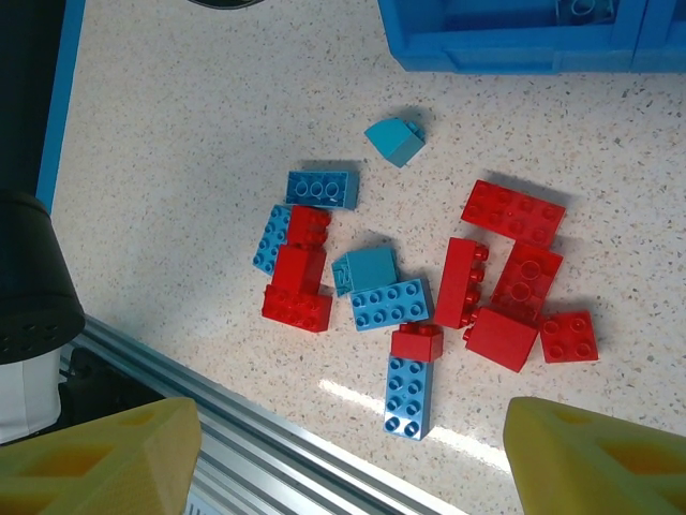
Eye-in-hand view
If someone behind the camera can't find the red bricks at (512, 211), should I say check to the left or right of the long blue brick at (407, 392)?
right
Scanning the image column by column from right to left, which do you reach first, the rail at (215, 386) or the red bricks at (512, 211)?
the red bricks
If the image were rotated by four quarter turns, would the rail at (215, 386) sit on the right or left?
left
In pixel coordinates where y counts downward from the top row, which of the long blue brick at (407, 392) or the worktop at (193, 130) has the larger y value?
the long blue brick
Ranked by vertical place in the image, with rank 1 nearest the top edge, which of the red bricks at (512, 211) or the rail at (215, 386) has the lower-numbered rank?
the red bricks
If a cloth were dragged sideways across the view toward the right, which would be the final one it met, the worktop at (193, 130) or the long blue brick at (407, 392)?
the long blue brick
